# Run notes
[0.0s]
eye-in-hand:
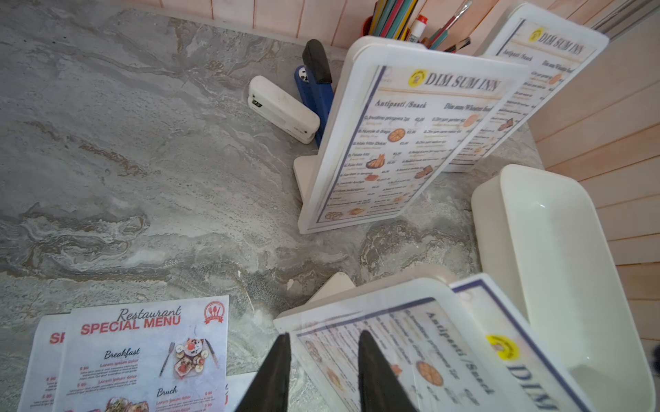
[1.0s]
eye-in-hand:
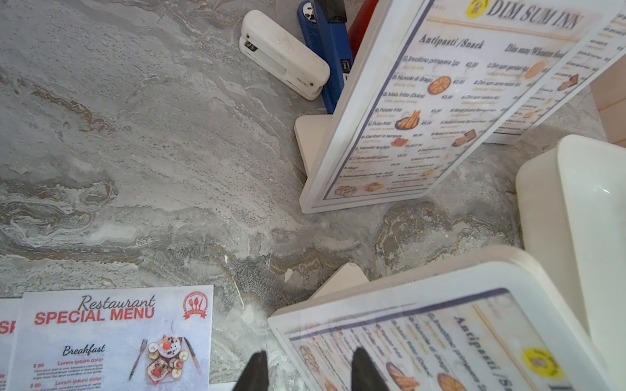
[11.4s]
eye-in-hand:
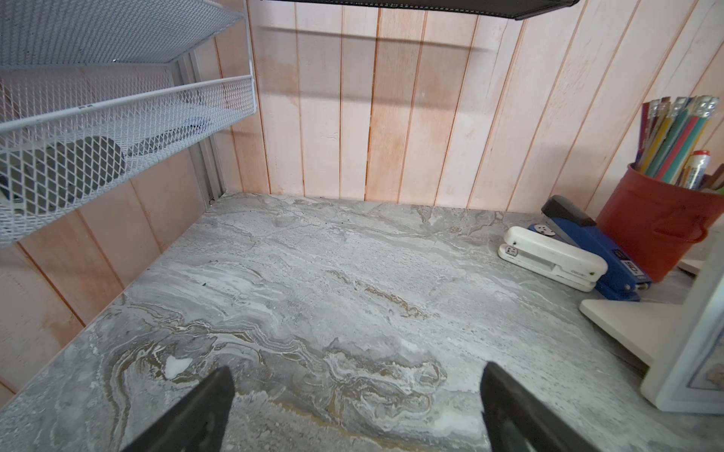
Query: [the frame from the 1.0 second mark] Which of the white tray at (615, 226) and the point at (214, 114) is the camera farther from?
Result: The more distant is the white tray at (615, 226).
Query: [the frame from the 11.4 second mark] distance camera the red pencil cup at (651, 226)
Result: The red pencil cup at (651, 226) sits about 289 millimetres away.
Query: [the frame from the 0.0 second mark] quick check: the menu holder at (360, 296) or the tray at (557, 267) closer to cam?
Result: I'd say the menu holder.
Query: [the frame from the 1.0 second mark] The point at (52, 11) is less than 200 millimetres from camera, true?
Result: no
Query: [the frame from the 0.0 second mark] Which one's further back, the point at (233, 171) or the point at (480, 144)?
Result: My answer is the point at (480, 144).
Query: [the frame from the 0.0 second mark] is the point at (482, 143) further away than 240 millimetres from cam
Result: yes
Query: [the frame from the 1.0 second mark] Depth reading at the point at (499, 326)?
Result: 107 millimetres, roughly.
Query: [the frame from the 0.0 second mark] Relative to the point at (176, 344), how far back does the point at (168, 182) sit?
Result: 39 millimetres, approximately.
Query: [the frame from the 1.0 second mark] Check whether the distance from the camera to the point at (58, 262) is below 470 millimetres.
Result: yes
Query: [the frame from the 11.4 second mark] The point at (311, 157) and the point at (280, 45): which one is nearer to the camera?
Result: Closer: the point at (280, 45)
